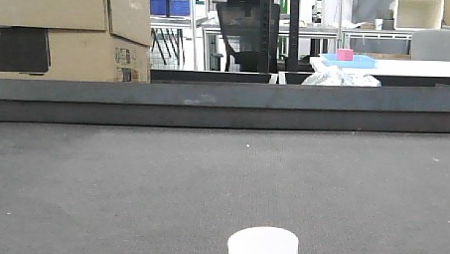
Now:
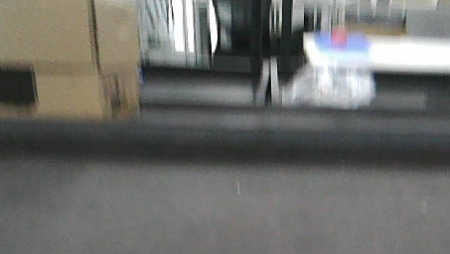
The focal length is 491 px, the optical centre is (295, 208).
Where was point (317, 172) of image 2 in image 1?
[327, 136]
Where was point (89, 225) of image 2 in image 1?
[98, 168]
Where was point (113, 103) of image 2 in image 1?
[124, 72]
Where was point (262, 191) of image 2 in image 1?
[272, 148]
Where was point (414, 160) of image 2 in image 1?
[425, 128]
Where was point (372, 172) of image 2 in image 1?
[382, 137]
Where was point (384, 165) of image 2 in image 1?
[395, 132]
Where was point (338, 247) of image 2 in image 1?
[350, 186]
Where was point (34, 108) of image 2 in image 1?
[46, 72]
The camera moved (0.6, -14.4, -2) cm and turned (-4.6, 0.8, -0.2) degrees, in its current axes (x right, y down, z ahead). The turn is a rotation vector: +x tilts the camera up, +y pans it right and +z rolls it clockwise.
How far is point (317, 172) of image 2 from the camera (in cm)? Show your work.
Match in image 1: (327, 136)
Lens distortion: small
Corrected for the turn = (327, 136) rotated by (4.6, -0.8, 0.2) degrees = (321, 95)
Shift in y = 95 − 172 = -77 px
Pixels from centre = 95 − 208 = -113 px
Depth = (focal length × move down − pixels from centre × move ahead) ÷ shift = (491 × (-14.4) − (-113) × (-2)) ÷ (-77) = (-7070.4 − 226) ÷ (-77) = -7296.4 ÷ (-77) = 94.8 cm
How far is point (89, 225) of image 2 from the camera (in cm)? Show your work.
Match in image 1: (98, 168)
Lens distortion: small
Corrected for the turn = (98, 168) rotated by (4.6, -0.8, 0.2) degrees = (88, 127)
Shift in y = 127 − 225 = -98 px
Pixels from centre = 127 − 208 = -81 px
Depth = (focal length × move down − pixels from centre × move ahead) ÷ shift = (491 × (-14.4) − (-81) × (-2)) ÷ (-98) = (-7070.4 − 162) ÷ (-98) = -7232.4 ÷ (-98) = 73.8 cm
